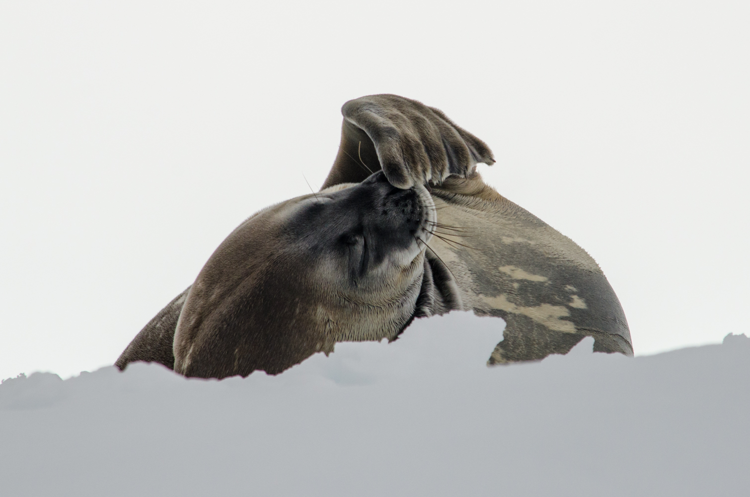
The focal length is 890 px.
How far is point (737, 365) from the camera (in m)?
1.193
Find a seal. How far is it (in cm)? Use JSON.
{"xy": [385, 260], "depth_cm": 171.8}
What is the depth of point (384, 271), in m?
1.729
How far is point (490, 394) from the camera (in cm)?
117.1
